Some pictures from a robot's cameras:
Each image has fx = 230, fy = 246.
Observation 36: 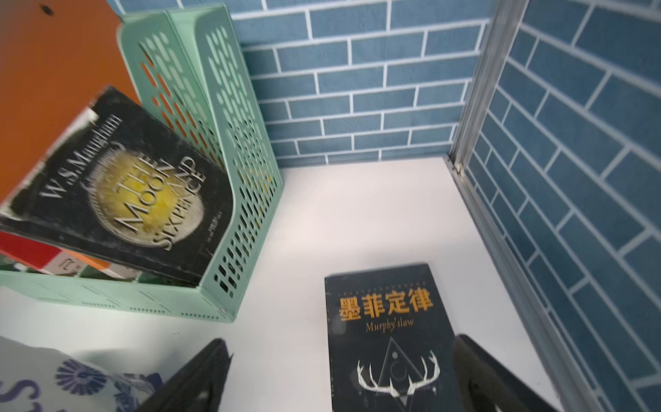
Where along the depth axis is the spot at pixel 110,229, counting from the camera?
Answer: 234 millimeters
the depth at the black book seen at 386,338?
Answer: 286 millimeters
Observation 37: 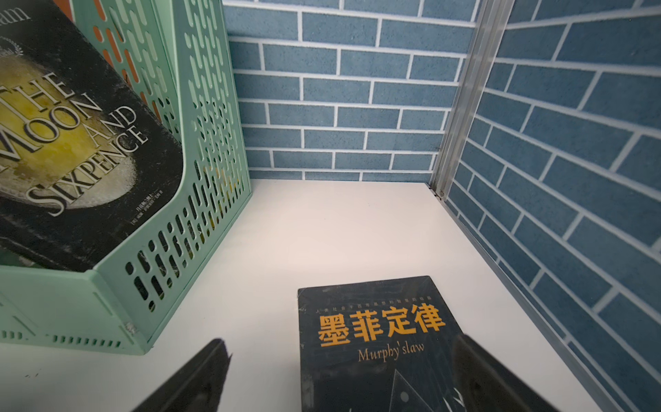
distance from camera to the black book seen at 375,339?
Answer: 206 millimeters
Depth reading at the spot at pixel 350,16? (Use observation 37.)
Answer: 361 millimeters
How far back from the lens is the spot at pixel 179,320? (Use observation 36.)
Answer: 334 millimeters
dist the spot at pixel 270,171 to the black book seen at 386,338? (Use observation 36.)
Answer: 316 millimeters
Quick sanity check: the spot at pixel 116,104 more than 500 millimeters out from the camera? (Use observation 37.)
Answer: No
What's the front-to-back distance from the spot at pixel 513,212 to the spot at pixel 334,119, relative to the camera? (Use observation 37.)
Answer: 107 millimeters
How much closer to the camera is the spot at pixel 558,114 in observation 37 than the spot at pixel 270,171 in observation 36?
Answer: 151 millimeters
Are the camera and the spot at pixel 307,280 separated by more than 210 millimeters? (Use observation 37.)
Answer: Yes
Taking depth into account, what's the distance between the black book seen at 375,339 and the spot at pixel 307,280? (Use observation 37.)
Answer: 96 millimeters
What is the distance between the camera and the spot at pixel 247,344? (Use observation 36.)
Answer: 306 millimeters
